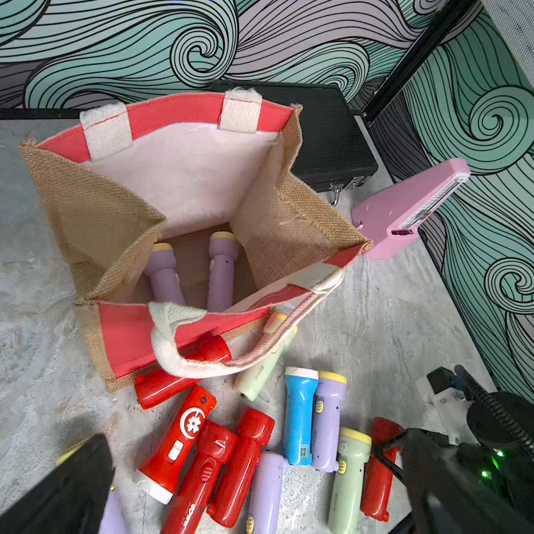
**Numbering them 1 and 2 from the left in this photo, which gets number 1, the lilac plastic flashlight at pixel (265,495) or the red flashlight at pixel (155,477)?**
the red flashlight

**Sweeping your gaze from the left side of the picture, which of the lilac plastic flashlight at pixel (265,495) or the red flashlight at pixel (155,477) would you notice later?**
the lilac plastic flashlight

